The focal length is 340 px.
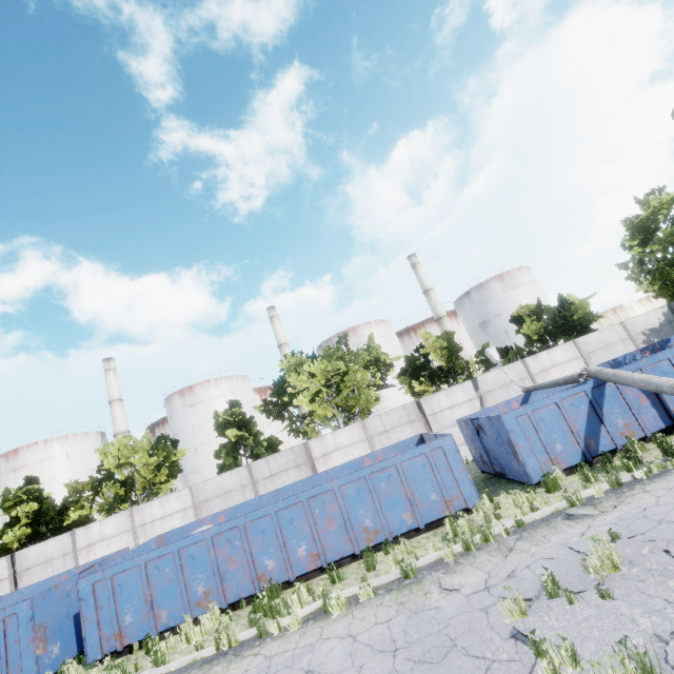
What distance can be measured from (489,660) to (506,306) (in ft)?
171

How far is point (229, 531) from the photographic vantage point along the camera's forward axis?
9.91 meters

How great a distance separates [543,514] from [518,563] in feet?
6.89

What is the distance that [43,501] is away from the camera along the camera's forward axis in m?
22.5

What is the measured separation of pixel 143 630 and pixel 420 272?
1987 inches

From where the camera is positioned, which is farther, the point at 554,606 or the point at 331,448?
the point at 331,448

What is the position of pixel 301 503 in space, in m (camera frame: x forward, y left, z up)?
(10.05, 1.05, -4.98)

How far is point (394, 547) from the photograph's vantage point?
9.27m

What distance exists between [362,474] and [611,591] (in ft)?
20.3

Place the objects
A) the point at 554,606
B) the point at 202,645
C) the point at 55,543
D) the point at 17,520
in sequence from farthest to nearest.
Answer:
the point at 17,520, the point at 55,543, the point at 202,645, the point at 554,606

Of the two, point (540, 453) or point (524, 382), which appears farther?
point (524, 382)

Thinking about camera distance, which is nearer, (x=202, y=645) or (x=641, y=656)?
(x=641, y=656)

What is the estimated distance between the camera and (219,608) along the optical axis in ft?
31.2

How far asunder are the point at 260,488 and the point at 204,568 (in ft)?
22.9

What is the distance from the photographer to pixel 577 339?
18188mm

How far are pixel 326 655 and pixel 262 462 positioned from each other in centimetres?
1147

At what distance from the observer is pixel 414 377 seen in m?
18.7

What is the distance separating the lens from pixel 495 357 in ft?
54.6

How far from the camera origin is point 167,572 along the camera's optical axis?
967cm

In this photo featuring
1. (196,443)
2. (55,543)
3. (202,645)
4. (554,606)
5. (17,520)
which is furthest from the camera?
(196,443)

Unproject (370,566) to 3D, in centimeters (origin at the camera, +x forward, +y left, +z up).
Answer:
(872, -86, -593)

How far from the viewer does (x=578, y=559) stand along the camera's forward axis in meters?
5.90

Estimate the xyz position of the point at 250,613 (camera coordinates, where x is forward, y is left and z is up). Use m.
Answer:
(7.95, 2.05, -6.52)
